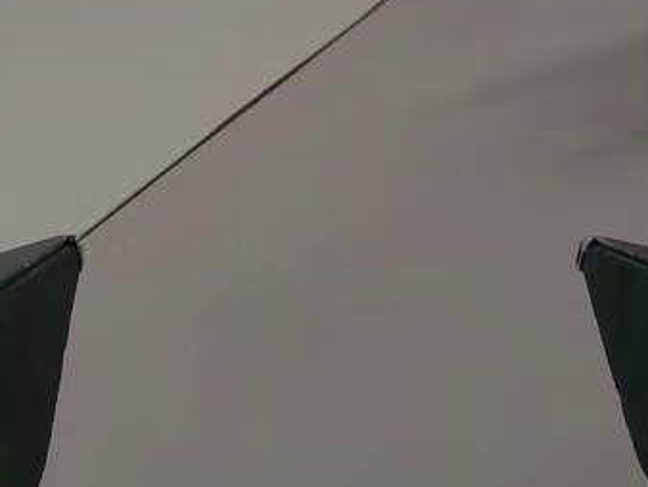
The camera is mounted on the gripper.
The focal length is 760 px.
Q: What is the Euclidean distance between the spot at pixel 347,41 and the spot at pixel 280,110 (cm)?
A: about 8 cm
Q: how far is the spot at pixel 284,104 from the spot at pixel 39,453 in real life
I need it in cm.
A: about 36 cm
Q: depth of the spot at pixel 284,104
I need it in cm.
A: about 42 cm
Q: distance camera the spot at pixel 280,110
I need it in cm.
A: about 42 cm
